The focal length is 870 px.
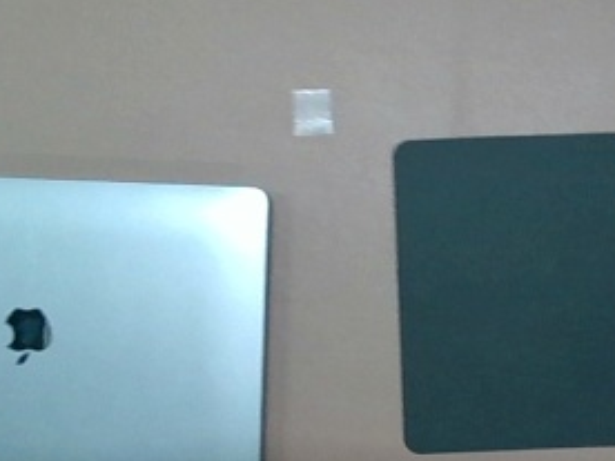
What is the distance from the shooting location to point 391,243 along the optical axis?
0.57 meters

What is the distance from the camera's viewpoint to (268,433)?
0.58m

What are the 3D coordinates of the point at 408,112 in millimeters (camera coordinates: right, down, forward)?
(67, -77, 573)

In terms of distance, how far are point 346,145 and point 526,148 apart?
11.8 cm

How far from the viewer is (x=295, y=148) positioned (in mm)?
584

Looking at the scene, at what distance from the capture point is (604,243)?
1.800ft

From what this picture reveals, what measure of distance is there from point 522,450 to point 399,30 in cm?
28.9

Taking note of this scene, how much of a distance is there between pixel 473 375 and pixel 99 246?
10.21 inches

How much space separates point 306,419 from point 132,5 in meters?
0.30

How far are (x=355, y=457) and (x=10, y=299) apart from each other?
249 mm

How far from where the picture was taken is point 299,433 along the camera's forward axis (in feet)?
1.89

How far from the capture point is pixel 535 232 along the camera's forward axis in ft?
1.82

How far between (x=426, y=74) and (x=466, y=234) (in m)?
0.11

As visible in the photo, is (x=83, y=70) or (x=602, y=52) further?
(x=83, y=70)

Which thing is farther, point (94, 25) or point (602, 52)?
point (94, 25)

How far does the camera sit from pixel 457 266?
22.18 inches

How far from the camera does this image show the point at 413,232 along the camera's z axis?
1.866 ft

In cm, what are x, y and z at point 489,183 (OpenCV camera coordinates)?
(11.9, -3.1, 56.2)

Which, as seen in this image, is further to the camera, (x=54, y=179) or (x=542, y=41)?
(x=54, y=179)

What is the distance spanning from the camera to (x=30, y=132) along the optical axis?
2.009ft

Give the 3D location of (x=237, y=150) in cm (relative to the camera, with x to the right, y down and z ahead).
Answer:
(-4.4, -5.2, 59.0)
